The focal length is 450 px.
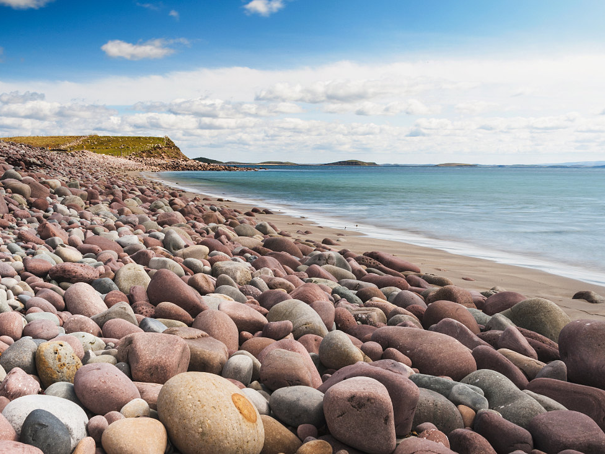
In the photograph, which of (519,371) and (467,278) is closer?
(519,371)

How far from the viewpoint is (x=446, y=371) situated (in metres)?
2.97

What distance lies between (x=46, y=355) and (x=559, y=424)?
8.69 ft

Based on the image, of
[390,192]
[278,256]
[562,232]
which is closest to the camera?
[278,256]

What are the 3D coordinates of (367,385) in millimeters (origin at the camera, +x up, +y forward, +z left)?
(-745, 2104, -304)

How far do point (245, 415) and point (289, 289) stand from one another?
2621 mm

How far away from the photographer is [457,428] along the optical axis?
2.35m

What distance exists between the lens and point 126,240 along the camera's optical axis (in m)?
5.51

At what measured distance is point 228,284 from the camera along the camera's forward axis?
4.28m

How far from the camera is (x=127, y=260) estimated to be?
185 inches

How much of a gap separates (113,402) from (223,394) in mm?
532

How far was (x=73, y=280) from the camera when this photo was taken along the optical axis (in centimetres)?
381

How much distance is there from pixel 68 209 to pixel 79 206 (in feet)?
1.83

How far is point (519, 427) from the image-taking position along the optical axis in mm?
2296

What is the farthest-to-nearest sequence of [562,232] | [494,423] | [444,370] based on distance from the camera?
[562,232], [444,370], [494,423]

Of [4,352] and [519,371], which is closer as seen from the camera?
[4,352]

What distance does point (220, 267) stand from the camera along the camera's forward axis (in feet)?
15.7

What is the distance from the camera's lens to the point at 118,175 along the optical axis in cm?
2457

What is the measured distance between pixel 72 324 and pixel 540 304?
3933 mm

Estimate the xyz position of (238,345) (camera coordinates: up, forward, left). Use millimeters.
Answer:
(-839, 3170, 451)

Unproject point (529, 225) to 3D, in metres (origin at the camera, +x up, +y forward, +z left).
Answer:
(0.04, 12.98, -6.56)

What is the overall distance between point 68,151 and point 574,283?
2066 inches

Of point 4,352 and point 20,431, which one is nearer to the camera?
point 20,431
